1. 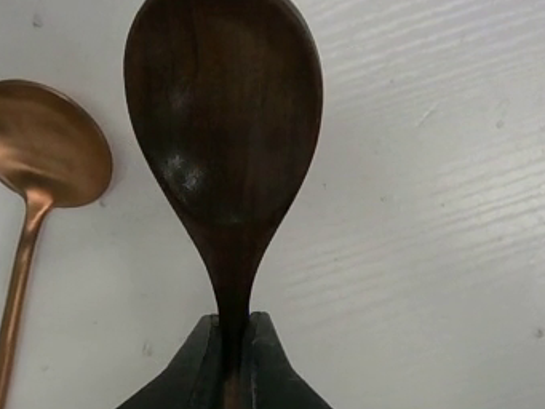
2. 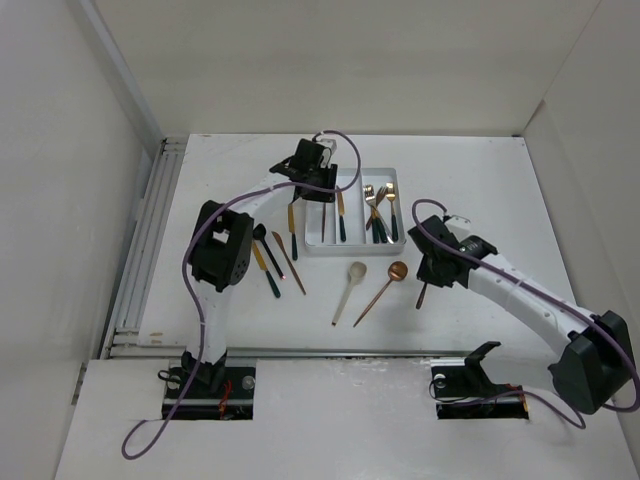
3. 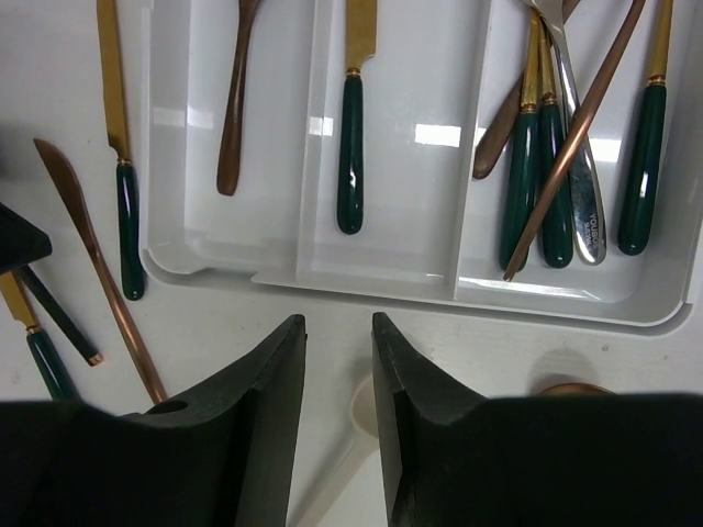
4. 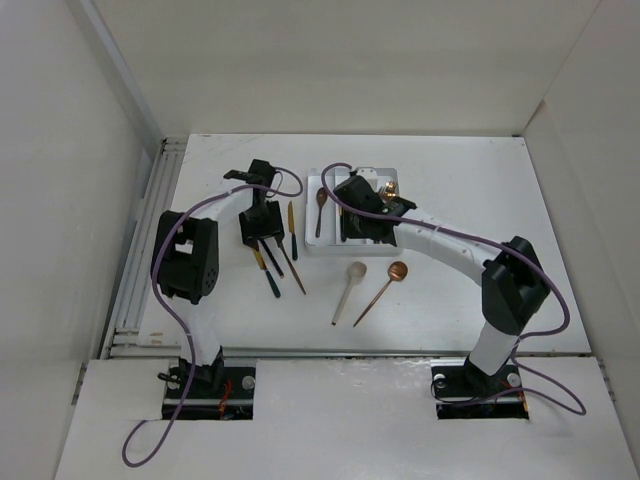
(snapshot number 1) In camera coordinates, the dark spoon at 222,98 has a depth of 11.9 cm.
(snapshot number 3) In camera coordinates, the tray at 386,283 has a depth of 24.5 cm.
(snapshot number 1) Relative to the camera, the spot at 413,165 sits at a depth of 22.0 cm.
